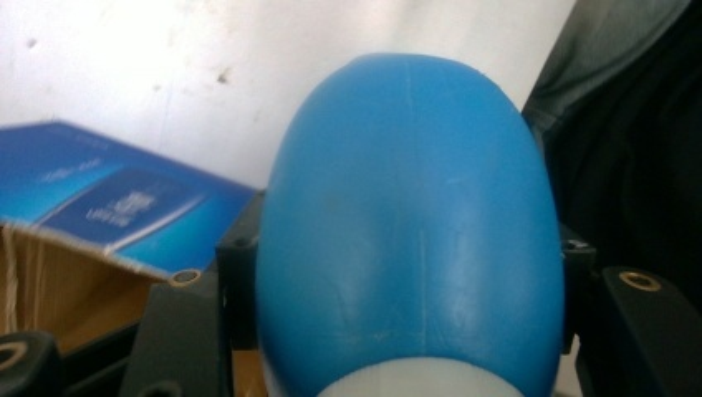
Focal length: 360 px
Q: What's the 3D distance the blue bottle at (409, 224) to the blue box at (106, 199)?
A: 23.0 centimetres
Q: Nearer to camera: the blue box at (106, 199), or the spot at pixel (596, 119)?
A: the blue box at (106, 199)
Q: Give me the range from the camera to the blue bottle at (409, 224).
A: 6.4 centimetres
